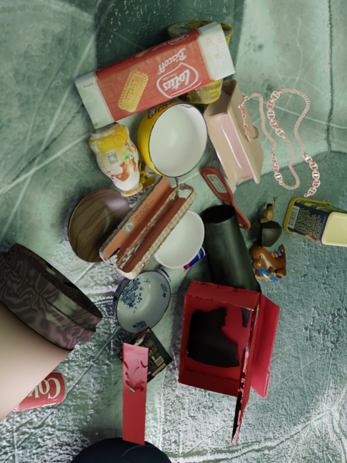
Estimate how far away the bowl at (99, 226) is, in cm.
91.8
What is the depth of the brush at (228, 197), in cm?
108.0
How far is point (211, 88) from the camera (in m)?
0.864
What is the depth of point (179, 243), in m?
0.985
